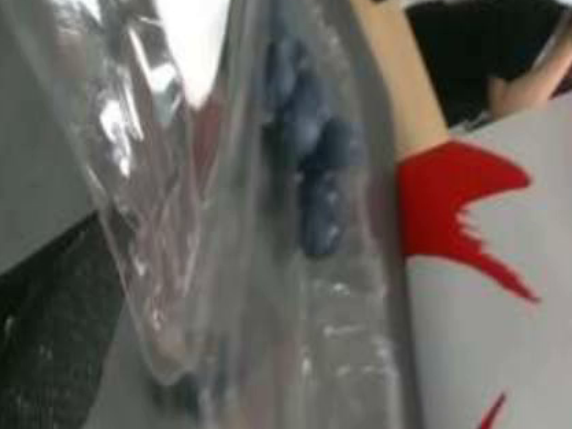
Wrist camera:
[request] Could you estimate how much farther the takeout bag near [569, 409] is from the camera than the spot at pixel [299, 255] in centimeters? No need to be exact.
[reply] 9 centimeters
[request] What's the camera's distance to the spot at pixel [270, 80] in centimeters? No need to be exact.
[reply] 26 centimeters
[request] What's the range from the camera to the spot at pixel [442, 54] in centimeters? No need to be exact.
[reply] 186 centimeters
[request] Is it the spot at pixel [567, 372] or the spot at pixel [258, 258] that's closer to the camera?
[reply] the spot at pixel [258, 258]
